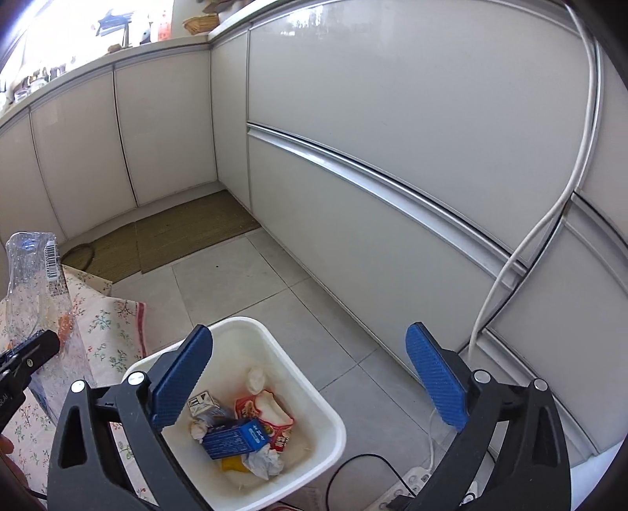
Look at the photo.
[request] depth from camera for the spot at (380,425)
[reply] 420 mm
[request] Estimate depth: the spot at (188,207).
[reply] 1001 mm
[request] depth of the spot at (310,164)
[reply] 462 mm
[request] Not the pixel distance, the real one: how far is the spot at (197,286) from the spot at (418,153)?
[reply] 675 mm
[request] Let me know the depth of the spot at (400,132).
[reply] 277 mm
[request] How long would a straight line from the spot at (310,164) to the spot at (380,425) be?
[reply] 573 mm
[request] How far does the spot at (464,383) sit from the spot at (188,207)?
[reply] 1156 mm
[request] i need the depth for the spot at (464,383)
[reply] 61 mm
